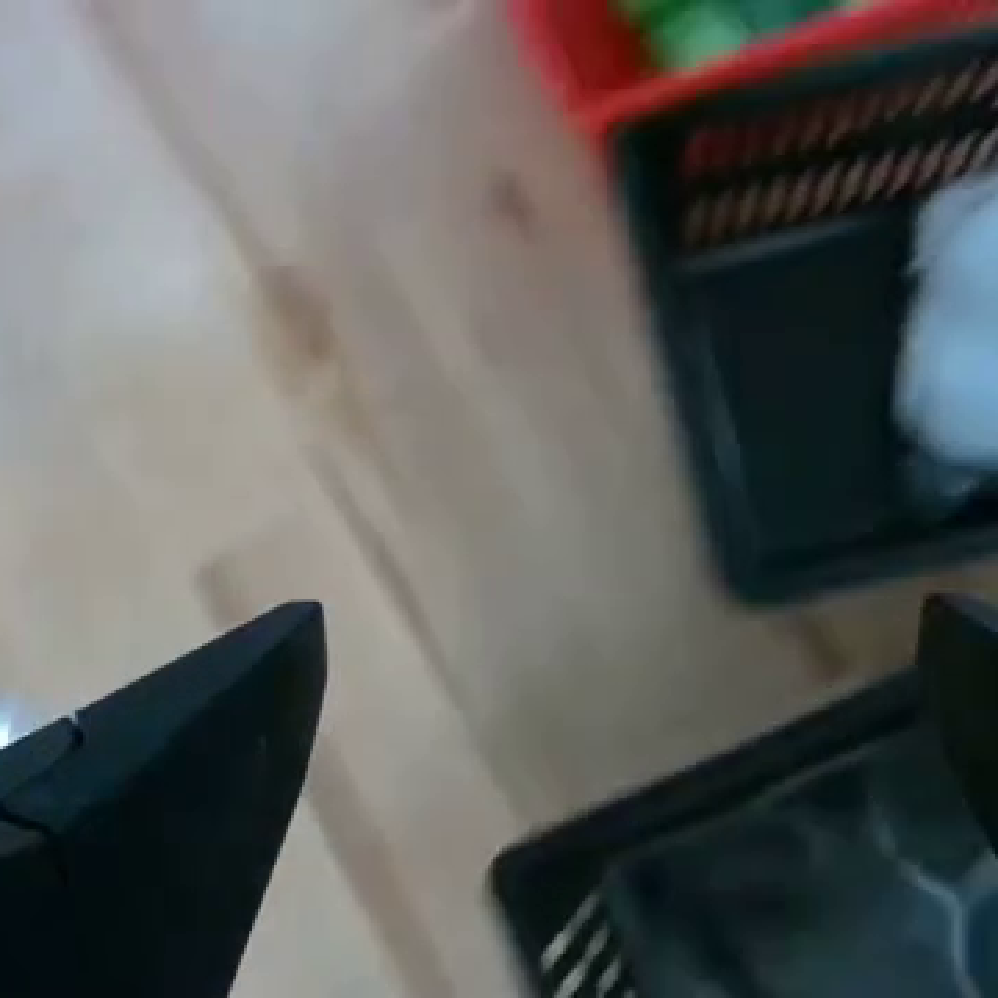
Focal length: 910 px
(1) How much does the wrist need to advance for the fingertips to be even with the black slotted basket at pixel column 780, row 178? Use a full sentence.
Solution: Ignoring sideways offset, the black slotted basket at pixel column 780, row 178 is ahead of the fingertips along the approach axis by 139 millimetres.
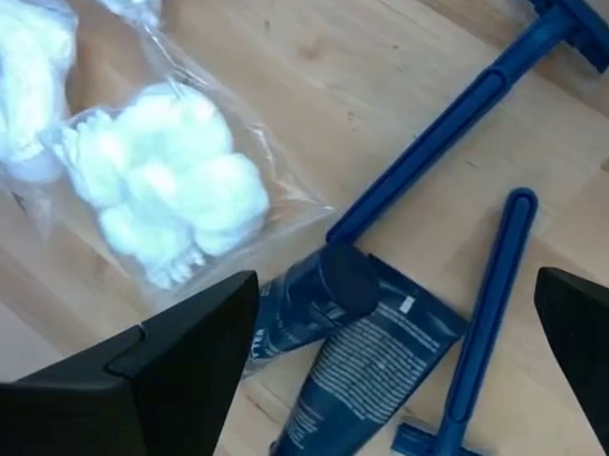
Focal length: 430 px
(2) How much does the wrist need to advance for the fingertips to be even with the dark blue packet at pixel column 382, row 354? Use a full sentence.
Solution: Ignoring sideways offset, the dark blue packet at pixel column 382, row 354 is ahead of the fingertips along the approach axis by 38 millimetres.
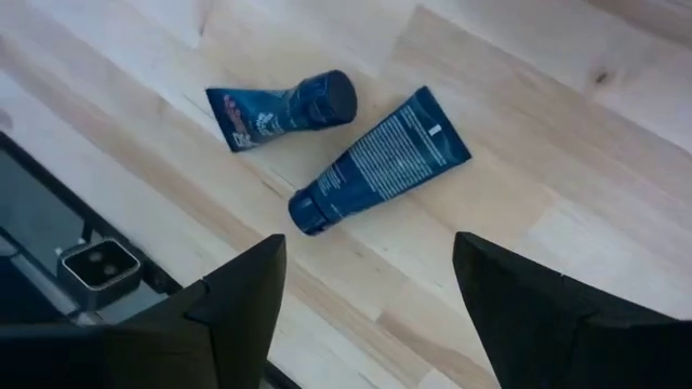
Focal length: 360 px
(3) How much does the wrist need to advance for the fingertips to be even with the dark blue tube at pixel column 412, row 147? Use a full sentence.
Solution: Ignoring sideways offset, the dark blue tube at pixel column 412, row 147 is ahead of the fingertips along the approach axis by 92 millimetres.
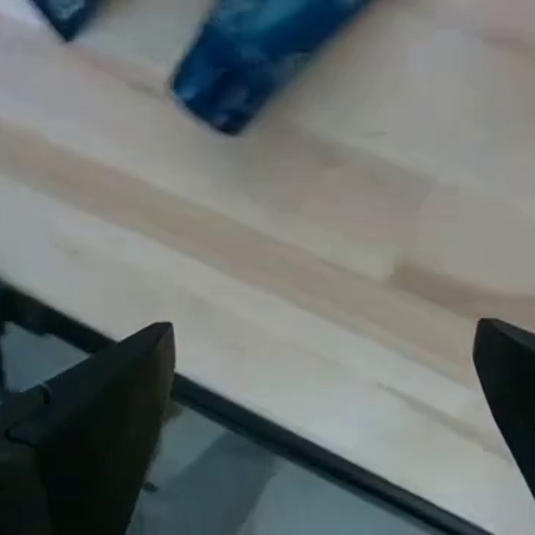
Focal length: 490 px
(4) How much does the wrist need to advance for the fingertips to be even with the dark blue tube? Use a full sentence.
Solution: Ignoring sideways offset, the dark blue tube is ahead of the fingertips along the approach axis by 50 millimetres.
